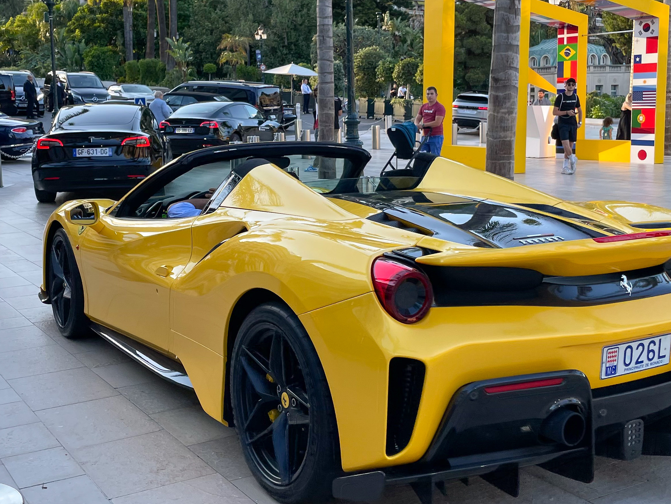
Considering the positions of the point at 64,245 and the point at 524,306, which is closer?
the point at 524,306

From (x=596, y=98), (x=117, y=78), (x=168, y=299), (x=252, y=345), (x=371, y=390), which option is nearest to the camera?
(x=371, y=390)

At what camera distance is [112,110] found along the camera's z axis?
44.5ft

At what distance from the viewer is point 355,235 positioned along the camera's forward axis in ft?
11.0

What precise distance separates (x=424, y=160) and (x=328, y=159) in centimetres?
52

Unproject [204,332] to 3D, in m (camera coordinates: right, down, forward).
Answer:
(-0.58, 0.36, 3.97)

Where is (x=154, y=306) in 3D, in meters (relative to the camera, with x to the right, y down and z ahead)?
(-0.91, 0.27, 4.51)

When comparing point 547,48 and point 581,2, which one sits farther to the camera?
point 547,48

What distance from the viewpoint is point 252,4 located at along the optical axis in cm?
6468

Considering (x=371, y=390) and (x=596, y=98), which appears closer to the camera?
(x=371, y=390)

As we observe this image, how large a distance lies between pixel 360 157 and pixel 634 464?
2.10 meters

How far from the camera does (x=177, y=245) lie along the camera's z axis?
4.38 m

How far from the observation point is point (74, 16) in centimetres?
6810

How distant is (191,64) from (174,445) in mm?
63296

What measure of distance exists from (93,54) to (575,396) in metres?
63.5

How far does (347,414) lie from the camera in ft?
9.93

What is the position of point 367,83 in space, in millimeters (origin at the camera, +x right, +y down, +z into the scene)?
(1900, -9850, 52305)

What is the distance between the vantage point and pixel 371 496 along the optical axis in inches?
117

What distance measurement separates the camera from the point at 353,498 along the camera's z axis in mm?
3002

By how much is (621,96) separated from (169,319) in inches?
2399

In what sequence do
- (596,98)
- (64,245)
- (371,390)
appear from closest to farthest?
(371,390), (64,245), (596,98)

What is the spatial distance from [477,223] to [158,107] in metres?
17.7

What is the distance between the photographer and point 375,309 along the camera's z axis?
9.56 feet
